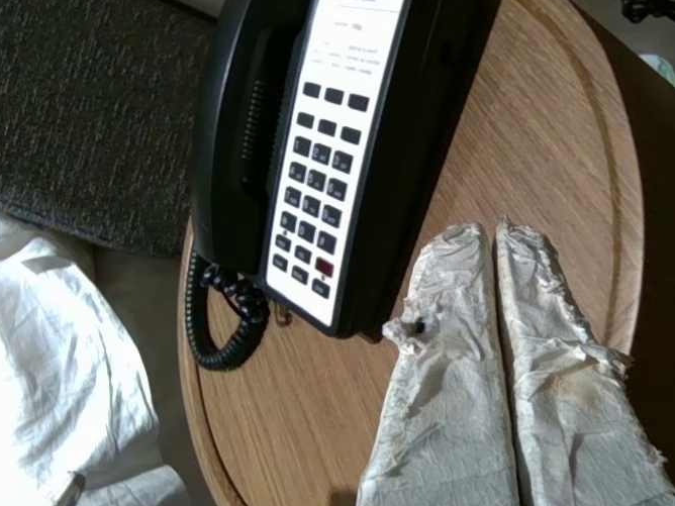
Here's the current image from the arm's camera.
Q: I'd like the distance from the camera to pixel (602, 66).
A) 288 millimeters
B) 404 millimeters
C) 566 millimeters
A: A) 288 millimeters
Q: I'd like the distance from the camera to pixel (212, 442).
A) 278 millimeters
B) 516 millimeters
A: B) 516 millimeters
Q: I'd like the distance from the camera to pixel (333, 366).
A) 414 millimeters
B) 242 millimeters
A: A) 414 millimeters
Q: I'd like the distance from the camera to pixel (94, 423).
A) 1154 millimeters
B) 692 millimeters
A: B) 692 millimeters
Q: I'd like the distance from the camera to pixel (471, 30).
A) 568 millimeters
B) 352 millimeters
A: B) 352 millimeters
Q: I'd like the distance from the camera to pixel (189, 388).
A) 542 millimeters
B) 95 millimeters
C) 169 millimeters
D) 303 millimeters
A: A) 542 millimeters
